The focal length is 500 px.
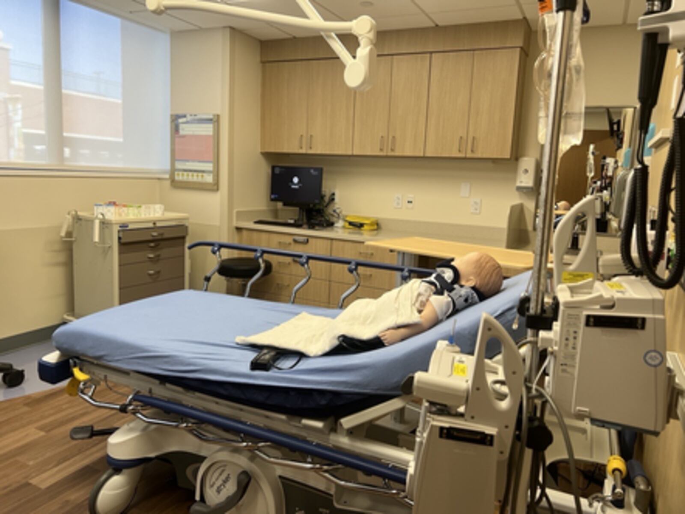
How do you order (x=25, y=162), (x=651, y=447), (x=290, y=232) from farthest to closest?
(x=290, y=232) > (x=25, y=162) > (x=651, y=447)

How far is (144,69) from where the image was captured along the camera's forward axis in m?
4.36

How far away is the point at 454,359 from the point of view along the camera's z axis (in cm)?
108

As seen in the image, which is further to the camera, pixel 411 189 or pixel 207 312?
pixel 411 189

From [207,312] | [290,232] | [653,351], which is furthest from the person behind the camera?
[290,232]

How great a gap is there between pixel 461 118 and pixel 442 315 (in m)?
2.51

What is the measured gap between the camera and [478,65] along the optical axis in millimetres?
3754

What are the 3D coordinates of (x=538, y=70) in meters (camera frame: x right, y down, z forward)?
(0.51, -0.48, 1.30)

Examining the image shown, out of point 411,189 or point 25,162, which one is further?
point 411,189

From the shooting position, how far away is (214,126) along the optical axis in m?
4.25

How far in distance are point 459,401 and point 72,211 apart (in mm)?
3536

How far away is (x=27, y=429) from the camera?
2420 mm

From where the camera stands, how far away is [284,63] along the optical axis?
4.47 meters

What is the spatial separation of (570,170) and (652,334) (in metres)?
3.04

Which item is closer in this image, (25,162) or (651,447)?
(651,447)

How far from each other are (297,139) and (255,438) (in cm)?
336

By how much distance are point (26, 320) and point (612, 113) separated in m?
4.48

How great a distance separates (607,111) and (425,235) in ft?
5.32

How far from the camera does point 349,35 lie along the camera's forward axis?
4.24 m

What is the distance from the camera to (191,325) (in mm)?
2035

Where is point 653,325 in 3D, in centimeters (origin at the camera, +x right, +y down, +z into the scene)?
(54, 12, 87)

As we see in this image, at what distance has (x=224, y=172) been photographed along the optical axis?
14.1ft

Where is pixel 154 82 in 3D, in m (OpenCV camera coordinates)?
(-1.68, -1.56, 4.49)
